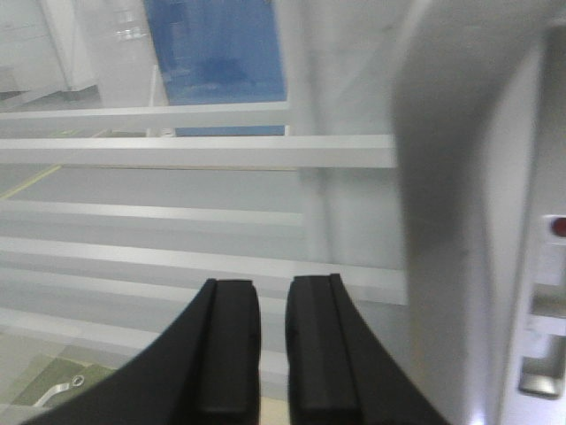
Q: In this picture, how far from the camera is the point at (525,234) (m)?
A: 0.159
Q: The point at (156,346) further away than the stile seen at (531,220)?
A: No
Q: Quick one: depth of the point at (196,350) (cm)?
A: 8.1
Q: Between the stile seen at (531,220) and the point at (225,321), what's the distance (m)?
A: 0.127
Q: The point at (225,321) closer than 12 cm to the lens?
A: Yes
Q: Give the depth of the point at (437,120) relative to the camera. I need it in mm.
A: 104
